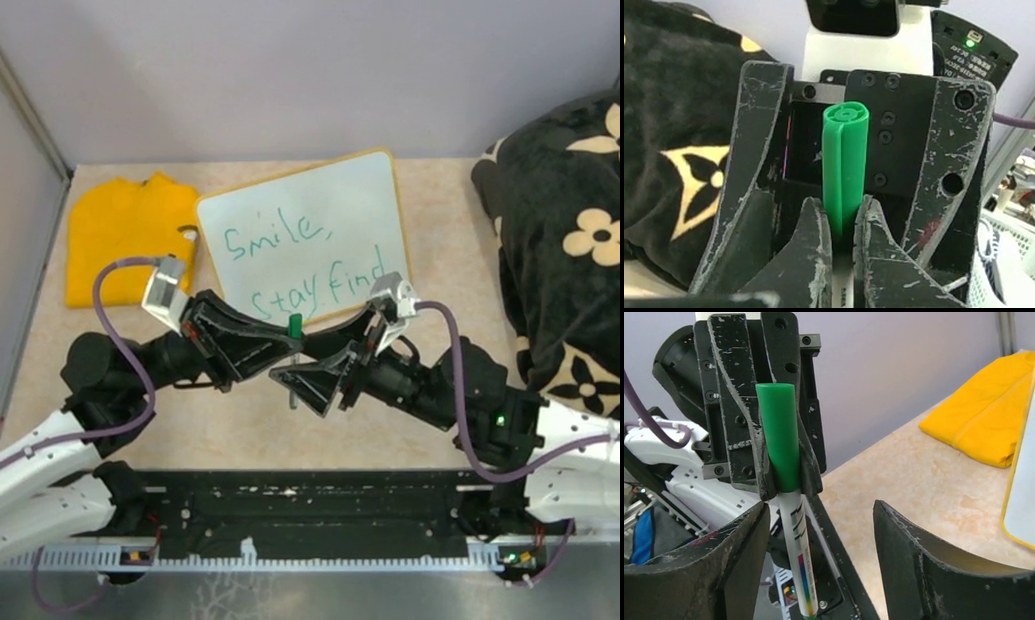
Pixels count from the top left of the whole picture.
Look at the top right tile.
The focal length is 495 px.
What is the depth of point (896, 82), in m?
0.20
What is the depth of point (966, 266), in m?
0.19
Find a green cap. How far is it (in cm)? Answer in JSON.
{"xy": [844, 163], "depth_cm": 13.2}
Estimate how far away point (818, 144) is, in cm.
22.6
